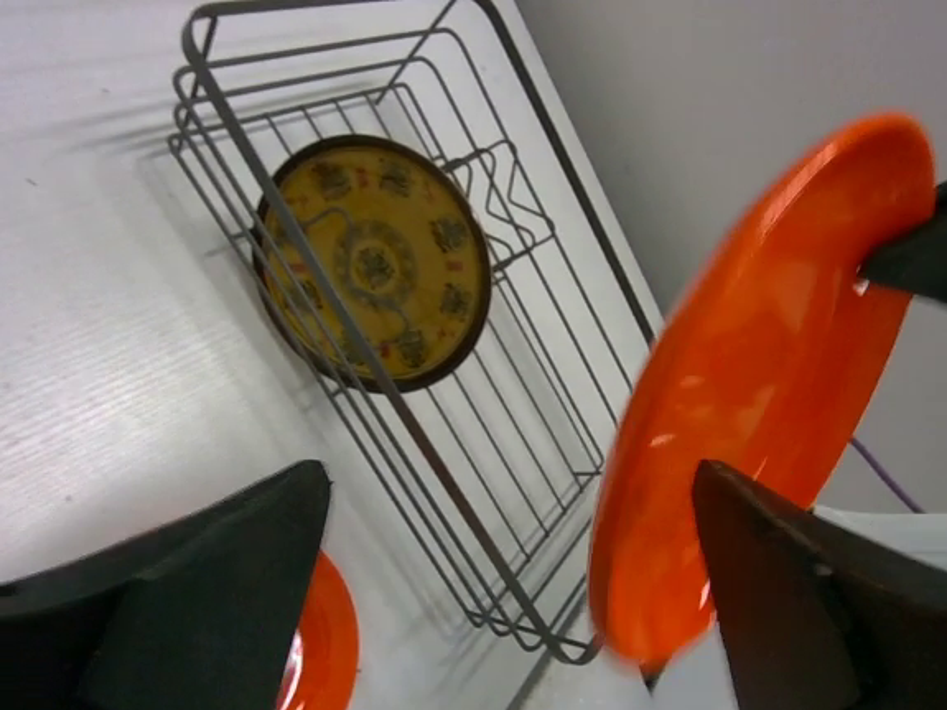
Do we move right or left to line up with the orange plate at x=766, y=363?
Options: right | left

right

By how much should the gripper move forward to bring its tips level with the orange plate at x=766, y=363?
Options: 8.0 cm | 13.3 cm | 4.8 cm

4.8 cm

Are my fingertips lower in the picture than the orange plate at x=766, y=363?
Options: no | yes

yes

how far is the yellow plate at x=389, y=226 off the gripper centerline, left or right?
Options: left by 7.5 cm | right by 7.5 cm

left by 7.5 cm

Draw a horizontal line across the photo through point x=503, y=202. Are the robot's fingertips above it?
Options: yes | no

no

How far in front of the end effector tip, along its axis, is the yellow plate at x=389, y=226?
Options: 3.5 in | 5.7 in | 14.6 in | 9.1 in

9.1 in

